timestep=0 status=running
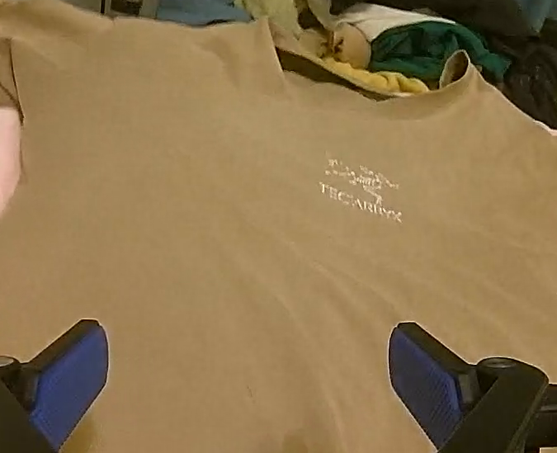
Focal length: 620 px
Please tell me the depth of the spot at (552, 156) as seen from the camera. around 20.2 in
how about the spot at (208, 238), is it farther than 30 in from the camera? no
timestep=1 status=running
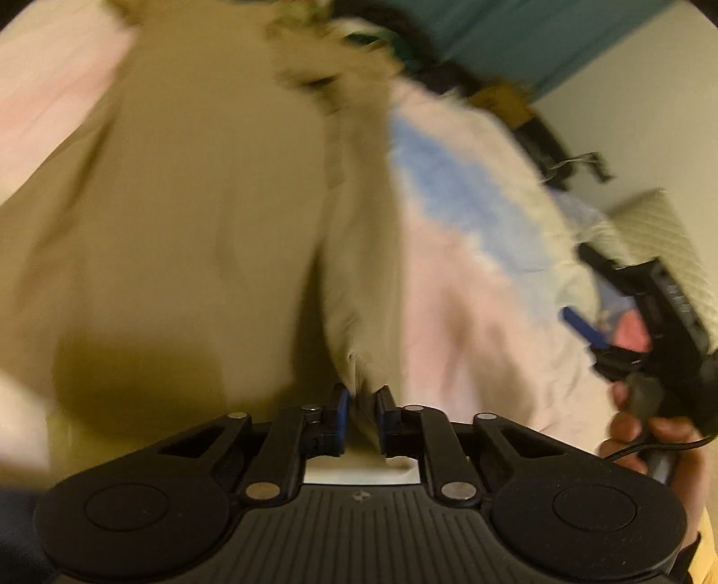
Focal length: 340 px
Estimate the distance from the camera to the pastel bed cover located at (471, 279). around 15.1 in
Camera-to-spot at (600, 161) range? around 49.8 in
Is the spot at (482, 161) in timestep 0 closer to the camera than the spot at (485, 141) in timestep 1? yes
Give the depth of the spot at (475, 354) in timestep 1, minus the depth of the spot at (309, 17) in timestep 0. -37.4 in
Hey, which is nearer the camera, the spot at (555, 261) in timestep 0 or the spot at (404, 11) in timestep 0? the spot at (555, 261) in timestep 0
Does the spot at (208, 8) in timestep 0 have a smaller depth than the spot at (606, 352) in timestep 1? no
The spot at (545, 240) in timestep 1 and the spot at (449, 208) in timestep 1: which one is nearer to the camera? the spot at (449, 208) in timestep 1
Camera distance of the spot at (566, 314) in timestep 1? around 11.8 in
